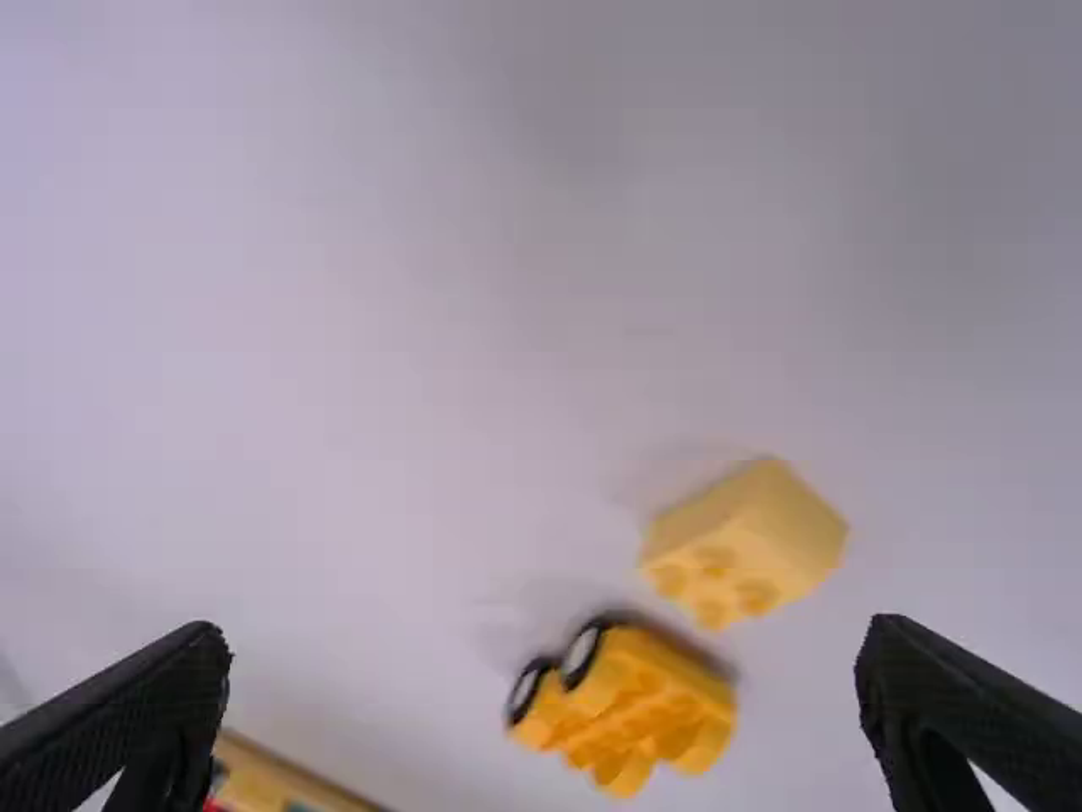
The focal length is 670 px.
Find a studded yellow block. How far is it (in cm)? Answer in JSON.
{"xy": [744, 543], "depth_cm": 16.1}
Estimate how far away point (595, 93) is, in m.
0.124
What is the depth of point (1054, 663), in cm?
18.5
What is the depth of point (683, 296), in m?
0.145
